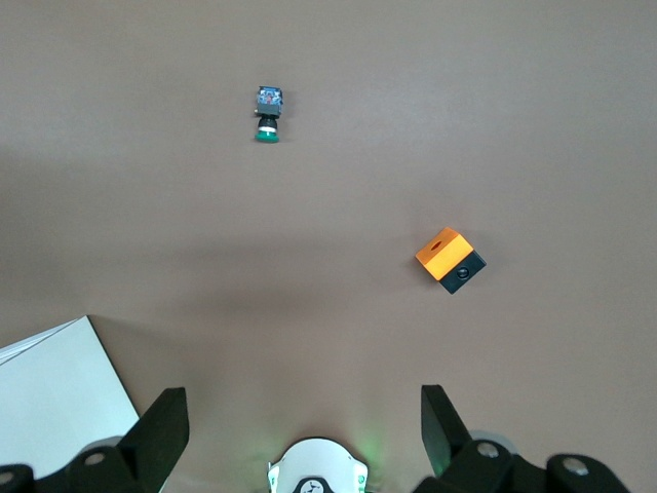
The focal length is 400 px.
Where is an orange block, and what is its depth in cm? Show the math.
Position in the image: (448, 249)
Endpoints: (427, 268), (462, 236)
Size in pixels = sqrt((462 - 427)^2 + (268 - 236)^2) = 47 px
True size ≈ 7.0 cm
Distance = focal length * true size / size in pixels = 400 * 7.0 / 47 = 59.6 cm
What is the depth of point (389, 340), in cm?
70.8
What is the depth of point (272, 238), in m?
0.674
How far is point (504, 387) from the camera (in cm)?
72.2
